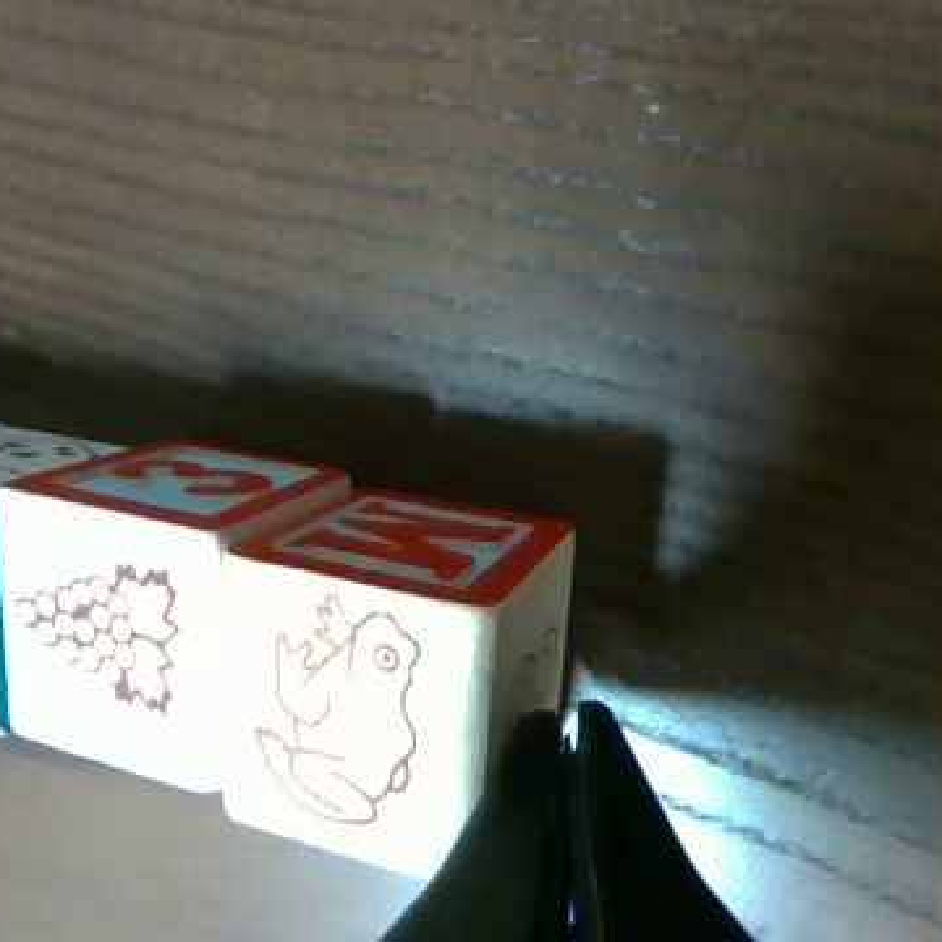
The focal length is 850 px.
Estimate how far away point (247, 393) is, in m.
0.11
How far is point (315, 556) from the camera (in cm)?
8.5
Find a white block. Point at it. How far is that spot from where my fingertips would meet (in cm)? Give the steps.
Where the fingertips would meet: at (545, 779), depth ≈ 9.5 cm
White block: at (393, 650), depth ≈ 7.9 cm
Ahead = object depth - fingertip depth = 7.9 - 9.5 = -1.6 cm
Right of the fingertips ≈ -1.4 cm
Down from the fingertips ≈ -1.8 cm
Straight-line distance = √(ahead² + right² + down²) = √((-1.6)² + (-1.4)² + (-1.8)²) = 2.8 cm
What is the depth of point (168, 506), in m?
0.09
